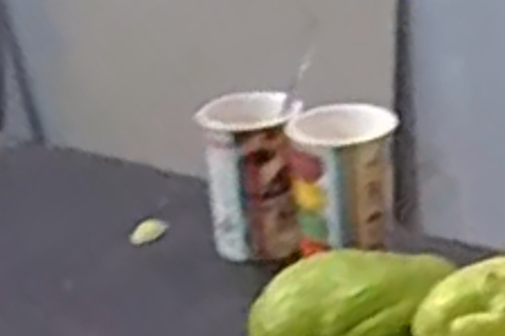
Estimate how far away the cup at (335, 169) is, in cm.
89.9
